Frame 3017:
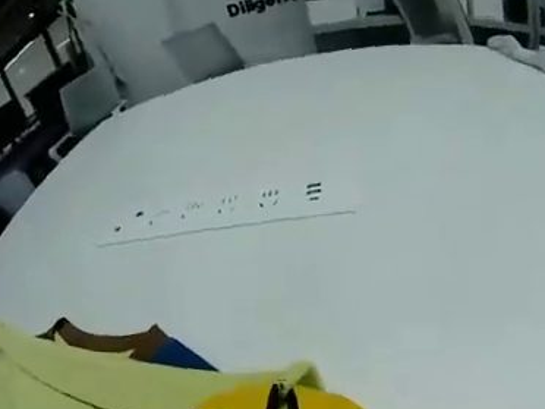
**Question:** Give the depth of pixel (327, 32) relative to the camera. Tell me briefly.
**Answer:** Close to 173.4 centimetres.

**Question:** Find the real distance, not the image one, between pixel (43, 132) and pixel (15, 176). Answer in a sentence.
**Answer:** It's about 40.1 centimetres.

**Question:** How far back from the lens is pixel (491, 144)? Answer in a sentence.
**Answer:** Pixel (491, 144) sits about 26.9 centimetres away.

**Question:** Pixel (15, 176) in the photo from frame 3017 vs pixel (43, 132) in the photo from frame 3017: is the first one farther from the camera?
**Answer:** No

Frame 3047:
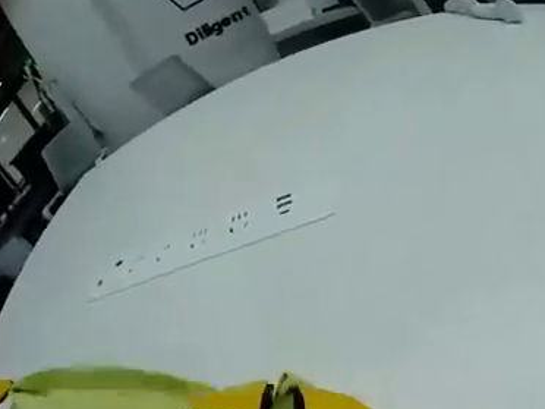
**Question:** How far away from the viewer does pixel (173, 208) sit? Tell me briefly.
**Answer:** 34.7 centimetres.

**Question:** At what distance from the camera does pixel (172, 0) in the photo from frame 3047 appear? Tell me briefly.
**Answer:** Around 184.7 centimetres.

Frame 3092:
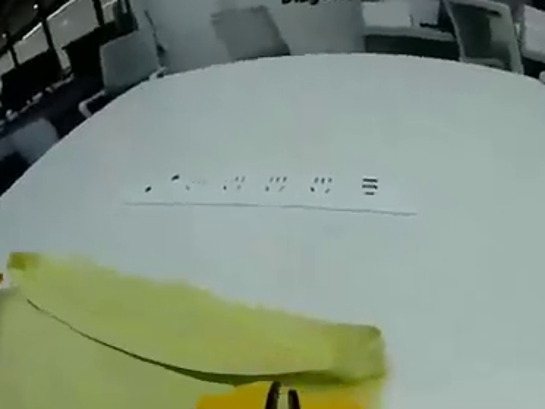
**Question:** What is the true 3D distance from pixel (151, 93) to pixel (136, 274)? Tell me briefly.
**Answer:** ~63.5 centimetres

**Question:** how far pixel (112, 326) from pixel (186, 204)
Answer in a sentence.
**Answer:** They're about 13.5 centimetres apart.

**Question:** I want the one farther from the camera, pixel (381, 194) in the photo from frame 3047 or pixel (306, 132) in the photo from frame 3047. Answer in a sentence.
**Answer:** Pixel (306, 132) in the photo from frame 3047, it's more distant.

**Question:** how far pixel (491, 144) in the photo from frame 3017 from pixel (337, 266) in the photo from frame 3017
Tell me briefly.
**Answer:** ~22.9 centimetres

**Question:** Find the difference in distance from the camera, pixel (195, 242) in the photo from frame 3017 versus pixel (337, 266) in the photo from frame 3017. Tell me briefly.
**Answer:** About 6.3 centimetres further away.

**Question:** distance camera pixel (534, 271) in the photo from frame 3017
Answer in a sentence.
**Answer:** It's 15.1 centimetres away.

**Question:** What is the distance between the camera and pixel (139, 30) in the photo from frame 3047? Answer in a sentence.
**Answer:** It's 194.7 centimetres away.

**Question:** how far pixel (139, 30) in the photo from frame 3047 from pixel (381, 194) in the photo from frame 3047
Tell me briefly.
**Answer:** roughly 245.5 centimetres

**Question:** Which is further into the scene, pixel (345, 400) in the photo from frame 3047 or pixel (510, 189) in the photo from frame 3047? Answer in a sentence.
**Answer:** Pixel (510, 189) in the photo from frame 3047 is farther.

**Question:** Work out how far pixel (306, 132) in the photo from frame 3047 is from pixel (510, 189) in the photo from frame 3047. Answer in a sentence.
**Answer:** They're about 22.3 centimetres apart.

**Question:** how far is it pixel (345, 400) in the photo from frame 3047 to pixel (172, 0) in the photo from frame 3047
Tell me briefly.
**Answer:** Just about 250.0 centimetres.

